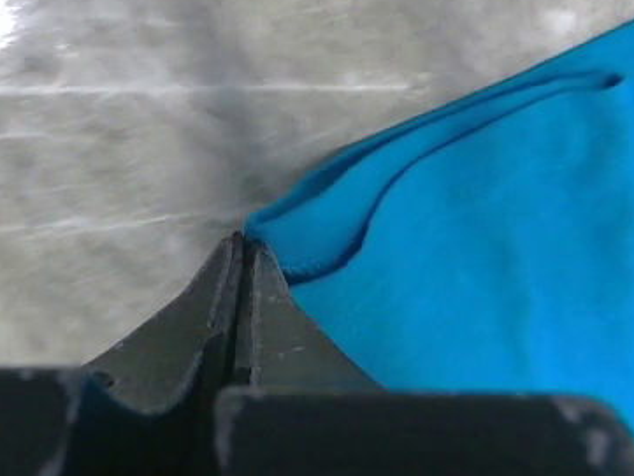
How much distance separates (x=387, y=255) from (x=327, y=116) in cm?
4.4

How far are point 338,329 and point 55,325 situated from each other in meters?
0.08

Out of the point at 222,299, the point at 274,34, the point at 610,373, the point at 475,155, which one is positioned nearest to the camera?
the point at 222,299

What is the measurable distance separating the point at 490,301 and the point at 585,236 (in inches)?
1.35

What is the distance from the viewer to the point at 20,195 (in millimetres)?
173

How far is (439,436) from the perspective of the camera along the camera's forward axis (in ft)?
0.11

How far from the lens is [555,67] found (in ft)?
0.61

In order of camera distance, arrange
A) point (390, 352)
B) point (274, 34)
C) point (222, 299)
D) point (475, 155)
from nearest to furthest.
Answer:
point (222, 299) → point (274, 34) → point (475, 155) → point (390, 352)

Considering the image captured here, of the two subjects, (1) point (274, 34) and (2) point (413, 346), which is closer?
(1) point (274, 34)

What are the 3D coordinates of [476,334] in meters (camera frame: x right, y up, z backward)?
(0.049, -0.029, -0.220)

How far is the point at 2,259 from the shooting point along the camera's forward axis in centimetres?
18.0

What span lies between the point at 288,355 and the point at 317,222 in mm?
103

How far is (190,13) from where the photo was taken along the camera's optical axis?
0.16m

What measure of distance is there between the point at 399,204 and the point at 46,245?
0.316ft

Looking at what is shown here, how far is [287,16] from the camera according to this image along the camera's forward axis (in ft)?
0.54

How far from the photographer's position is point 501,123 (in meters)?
0.19

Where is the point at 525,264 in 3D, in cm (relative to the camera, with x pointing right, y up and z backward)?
(6.2, -0.8, -21.1)

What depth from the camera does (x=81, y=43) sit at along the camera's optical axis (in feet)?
0.52

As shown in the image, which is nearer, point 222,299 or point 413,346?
point 222,299

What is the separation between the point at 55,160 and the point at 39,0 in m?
0.04

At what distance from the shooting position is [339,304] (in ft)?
0.66

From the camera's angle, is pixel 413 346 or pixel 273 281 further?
pixel 413 346

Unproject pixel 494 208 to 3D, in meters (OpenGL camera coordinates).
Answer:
(0.050, 0.009, -0.200)
